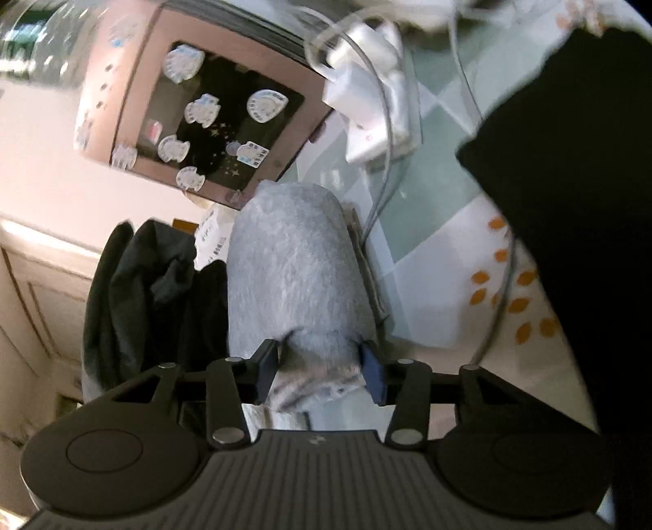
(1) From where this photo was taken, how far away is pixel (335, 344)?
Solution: 12.9cm
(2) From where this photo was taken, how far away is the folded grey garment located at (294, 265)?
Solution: 15.2cm
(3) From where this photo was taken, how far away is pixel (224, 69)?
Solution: 29.0cm
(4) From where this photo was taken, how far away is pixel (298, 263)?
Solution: 15.2cm
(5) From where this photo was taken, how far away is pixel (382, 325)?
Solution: 19.8cm
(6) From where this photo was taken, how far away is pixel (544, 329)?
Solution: 10.8cm
